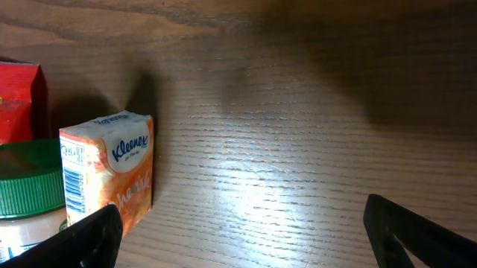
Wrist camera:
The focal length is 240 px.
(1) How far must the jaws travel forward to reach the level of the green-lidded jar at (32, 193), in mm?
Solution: About 33 mm.
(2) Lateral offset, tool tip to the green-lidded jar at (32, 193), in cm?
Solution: Left: 11.1 cm.
